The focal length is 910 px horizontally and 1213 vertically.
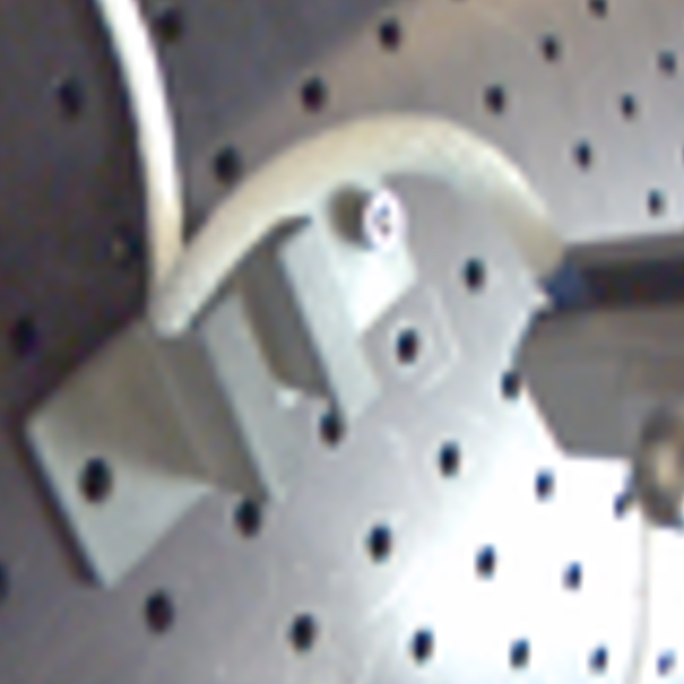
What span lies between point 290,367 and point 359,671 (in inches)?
2.33

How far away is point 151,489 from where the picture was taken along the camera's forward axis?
0.542 feet

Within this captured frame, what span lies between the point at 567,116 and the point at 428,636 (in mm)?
106

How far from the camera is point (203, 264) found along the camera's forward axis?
149 mm

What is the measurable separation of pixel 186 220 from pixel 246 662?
0.068 m

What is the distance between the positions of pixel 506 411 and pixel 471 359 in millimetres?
15

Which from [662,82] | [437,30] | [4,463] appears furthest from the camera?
[662,82]

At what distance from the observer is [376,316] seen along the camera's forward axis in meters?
0.194

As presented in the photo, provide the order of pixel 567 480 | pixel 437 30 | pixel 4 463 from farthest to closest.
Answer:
pixel 567 480 > pixel 437 30 > pixel 4 463

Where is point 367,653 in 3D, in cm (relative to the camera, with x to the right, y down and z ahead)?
(0.6, 5.2, 19.8)

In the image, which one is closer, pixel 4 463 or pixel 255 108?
pixel 4 463

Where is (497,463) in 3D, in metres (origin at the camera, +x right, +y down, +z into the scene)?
(0.038, 0.022, 0.219)

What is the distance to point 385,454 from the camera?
20.0cm

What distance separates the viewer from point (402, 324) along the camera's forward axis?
0.202 meters

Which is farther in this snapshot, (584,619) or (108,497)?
(584,619)

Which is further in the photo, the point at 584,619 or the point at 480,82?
the point at 584,619

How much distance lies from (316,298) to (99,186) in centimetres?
4.3

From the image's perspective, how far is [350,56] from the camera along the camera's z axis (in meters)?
0.193

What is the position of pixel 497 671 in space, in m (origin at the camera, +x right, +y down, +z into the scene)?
(0.039, 0.062, 0.221)

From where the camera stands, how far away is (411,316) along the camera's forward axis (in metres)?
0.203

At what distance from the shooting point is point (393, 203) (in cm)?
18.9

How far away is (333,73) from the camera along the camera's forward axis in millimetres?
190

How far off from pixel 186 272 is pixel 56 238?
0.088 ft
